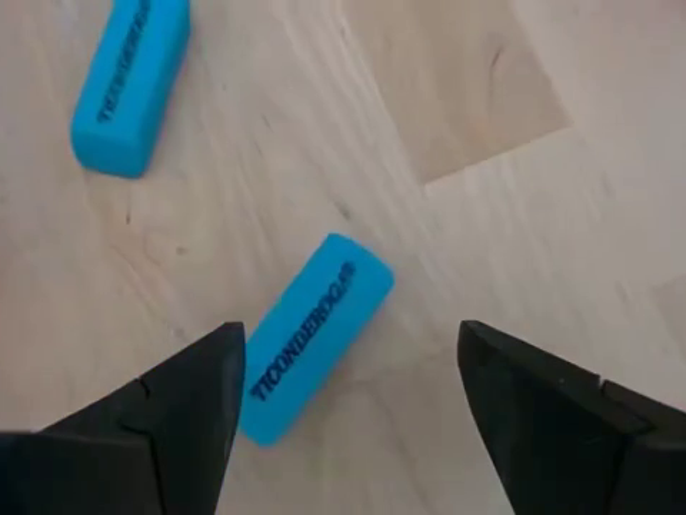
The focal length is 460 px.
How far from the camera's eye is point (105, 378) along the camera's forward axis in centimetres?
13.2

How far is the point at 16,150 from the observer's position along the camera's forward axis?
142 mm

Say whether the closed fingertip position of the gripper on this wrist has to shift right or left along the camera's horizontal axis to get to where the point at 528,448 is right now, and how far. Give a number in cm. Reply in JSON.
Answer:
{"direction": "right", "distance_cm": 2.9}

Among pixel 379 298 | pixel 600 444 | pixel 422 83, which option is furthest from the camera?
pixel 422 83

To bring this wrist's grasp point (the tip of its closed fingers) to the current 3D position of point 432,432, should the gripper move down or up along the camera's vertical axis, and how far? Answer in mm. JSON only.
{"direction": "down", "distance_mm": 30}

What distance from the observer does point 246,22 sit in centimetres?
15.1

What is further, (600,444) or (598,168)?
(598,168)

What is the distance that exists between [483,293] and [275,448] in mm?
75

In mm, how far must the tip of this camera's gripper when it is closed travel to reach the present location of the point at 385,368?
30

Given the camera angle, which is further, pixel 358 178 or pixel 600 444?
pixel 358 178

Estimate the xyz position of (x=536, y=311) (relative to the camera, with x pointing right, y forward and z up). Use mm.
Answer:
(55, 138, -16)

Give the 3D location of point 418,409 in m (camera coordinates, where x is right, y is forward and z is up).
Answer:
(0.021, 0.133, -0.043)

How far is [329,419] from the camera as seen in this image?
0.132 metres

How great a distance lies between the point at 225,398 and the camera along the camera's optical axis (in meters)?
0.086

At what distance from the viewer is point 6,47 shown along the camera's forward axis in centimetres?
14.8

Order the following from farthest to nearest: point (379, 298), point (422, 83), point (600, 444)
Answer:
point (422, 83) → point (379, 298) → point (600, 444)

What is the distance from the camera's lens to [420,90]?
14.8 centimetres

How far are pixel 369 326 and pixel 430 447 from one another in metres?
0.037

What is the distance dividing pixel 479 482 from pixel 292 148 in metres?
0.111

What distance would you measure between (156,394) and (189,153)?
9.6 centimetres

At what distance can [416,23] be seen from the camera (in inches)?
5.96

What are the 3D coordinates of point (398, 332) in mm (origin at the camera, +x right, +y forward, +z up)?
(16, 136, -22)

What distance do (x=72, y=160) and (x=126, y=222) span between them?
0.093 feet

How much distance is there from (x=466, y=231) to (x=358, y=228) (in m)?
0.032

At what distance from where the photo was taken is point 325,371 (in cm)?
12.5

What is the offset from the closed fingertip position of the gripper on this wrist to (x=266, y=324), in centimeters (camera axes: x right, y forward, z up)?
(-2.3, 1.7, 0.1)

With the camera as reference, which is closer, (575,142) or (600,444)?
(600,444)
